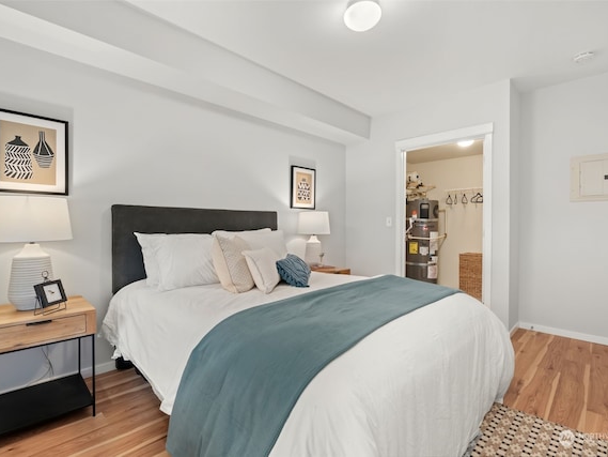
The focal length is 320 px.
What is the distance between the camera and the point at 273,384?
114 cm

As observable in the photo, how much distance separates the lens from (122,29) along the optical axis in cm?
208

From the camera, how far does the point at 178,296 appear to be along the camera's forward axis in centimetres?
201

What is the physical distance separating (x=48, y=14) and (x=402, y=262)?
3966 mm

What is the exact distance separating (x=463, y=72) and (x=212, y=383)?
10.9 feet

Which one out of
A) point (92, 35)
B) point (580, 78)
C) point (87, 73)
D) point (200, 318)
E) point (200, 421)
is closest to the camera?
point (200, 421)

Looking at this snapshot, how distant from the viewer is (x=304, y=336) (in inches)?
52.5

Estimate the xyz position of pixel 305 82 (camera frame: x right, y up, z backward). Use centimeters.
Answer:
(1, 146, -326)

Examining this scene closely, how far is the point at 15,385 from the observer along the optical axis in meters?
2.08

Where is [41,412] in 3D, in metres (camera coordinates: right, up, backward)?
(-1.50, -1.05, -1.82)

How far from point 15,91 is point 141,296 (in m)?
1.56

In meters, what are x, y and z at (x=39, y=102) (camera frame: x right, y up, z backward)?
(-1.79, 0.85, -2.15)

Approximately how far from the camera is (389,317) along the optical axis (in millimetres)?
1595

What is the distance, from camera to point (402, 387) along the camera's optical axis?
120cm

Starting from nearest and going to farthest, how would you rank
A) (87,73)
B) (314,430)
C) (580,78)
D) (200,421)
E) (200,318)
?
(314,430) → (200,421) → (200,318) → (87,73) → (580,78)

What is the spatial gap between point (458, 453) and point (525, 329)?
9.03ft

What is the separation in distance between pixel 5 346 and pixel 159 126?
6.12 ft

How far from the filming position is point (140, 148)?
264cm

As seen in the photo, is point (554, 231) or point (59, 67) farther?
point (554, 231)

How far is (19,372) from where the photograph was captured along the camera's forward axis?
209 cm

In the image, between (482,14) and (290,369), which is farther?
(482,14)

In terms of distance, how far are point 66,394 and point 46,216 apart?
3.67ft
